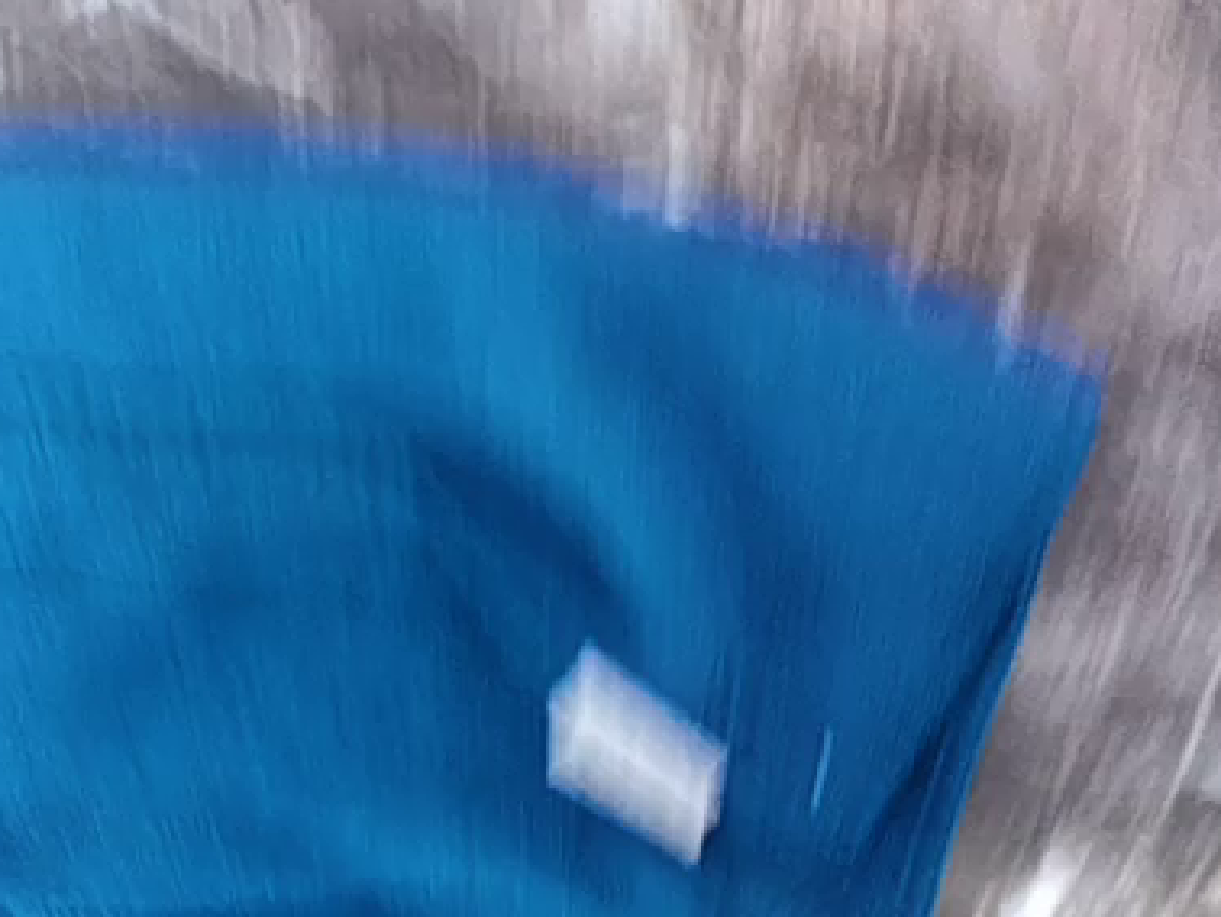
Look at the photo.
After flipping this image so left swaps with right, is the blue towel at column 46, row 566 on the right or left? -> right
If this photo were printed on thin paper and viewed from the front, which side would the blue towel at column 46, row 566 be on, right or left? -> left
